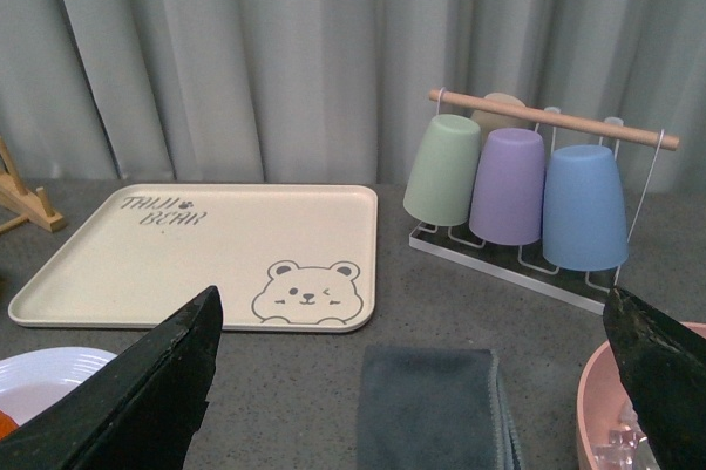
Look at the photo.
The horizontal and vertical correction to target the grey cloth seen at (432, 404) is 44 mm to the right and 265 mm down.
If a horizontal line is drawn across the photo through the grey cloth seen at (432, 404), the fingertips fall above it.
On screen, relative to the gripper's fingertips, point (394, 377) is lower.
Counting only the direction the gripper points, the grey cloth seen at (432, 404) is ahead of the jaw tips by 164 mm.
